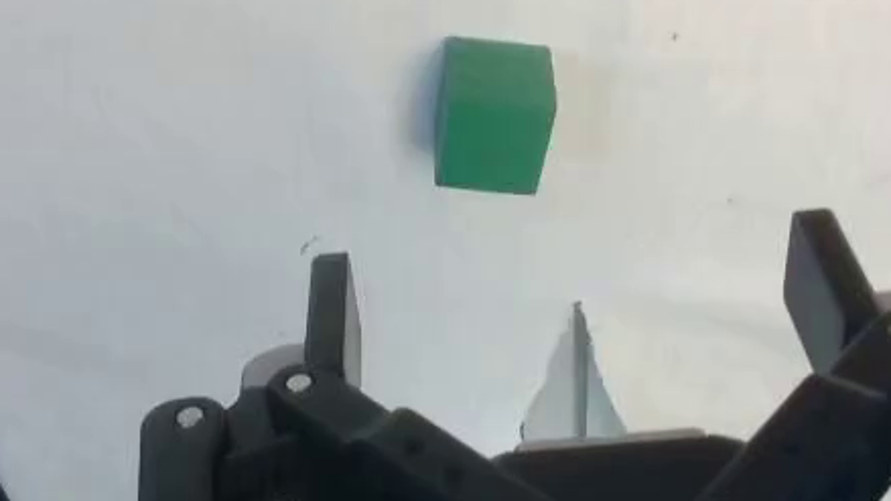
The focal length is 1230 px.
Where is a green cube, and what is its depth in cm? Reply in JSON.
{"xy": [492, 114], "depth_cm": 54.9}
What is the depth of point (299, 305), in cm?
69.9
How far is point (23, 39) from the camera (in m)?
0.576
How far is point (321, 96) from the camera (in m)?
0.599
